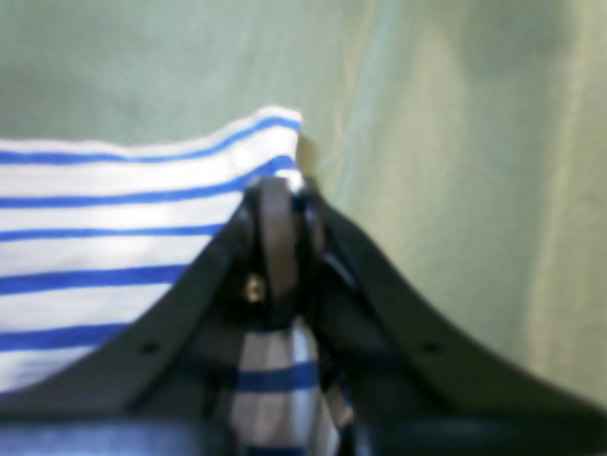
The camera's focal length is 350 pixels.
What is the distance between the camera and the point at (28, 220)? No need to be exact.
Around 14 centimeters.
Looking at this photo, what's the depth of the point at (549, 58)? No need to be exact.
Around 14 centimeters.
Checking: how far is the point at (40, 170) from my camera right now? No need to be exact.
Around 14 centimeters.
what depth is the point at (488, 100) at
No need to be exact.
Around 14 centimeters.
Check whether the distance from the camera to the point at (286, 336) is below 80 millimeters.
No.
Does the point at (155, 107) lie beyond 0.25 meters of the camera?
No.
